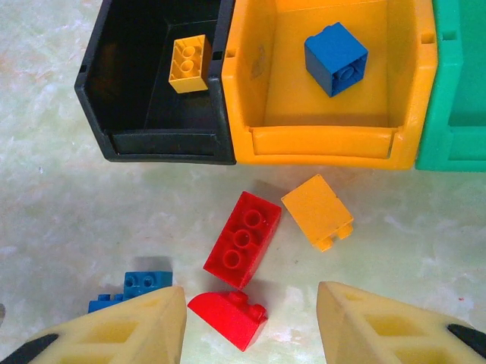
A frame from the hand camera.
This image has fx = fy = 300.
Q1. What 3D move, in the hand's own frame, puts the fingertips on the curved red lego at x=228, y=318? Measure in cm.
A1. 1.3 cm to the left, 8.7 cm down, 6.6 cm forward

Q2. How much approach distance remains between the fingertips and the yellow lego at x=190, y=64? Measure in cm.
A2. 22.6 cm

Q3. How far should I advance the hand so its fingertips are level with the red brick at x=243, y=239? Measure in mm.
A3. 111 mm

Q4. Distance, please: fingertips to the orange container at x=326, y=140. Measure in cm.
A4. 13.2 cm

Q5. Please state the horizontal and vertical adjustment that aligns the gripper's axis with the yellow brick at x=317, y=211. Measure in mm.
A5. 46 mm to the right, 27 mm down

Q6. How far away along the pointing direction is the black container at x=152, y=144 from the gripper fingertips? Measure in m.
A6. 0.160 m

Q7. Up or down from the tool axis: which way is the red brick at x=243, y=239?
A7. down

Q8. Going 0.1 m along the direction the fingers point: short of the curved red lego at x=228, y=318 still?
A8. no

